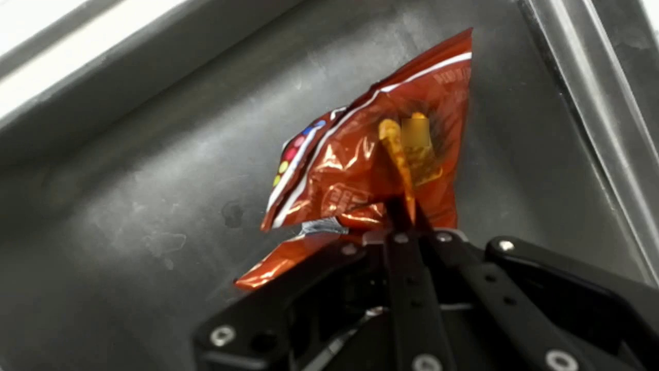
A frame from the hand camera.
i need the depth for the surface at 93,67
Around 0.195 meters
Along the viewing direction, how far away is the surface at 294,90?
Around 0.316 meters
What depth would a depth sensor at the camera report for the surface at 47,70?
Around 0.190 meters
Which object, the surface at 461,267 or the surface at 434,189, has more distance to the camera?
The surface at 434,189
Depth reading at the surface at 209,255?
Around 0.341 meters
What's the distance to the surface at 412,144 from the camera position?
Around 0.145 meters
what is distance between the surface at 434,189 and the surface at 461,267
Around 0.053 meters
How far apart are the surface at 294,90 and the surface at 47,70 in real space, point to point?
Around 0.170 meters
